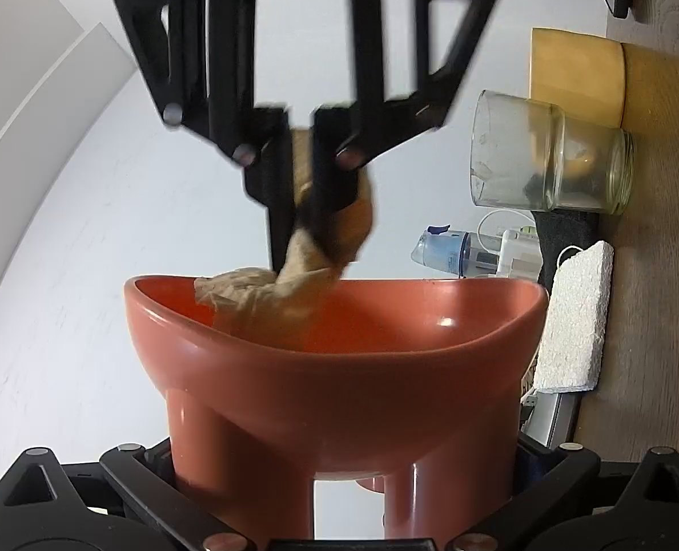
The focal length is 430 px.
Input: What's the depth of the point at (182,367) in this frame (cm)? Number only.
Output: 8.3
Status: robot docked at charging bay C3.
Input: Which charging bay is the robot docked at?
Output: The robot is docked at charging bay C3.
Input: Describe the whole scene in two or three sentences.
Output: Black gripper jaws at the top hold a crumpled tan piece of material over a glossy reddish bowl-like object with leg-like supports, which sits between more black gripper parts at the bottom. The view is turned sideways, with a wooden surface along the right side holding a clear glass vessel, a white block and other items. A pale wall fills much of the background.
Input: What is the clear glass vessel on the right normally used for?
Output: Holding liquids or other contents
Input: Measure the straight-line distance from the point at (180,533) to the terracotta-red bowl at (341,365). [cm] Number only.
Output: 4.2
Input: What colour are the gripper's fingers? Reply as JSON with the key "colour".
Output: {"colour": "black"}
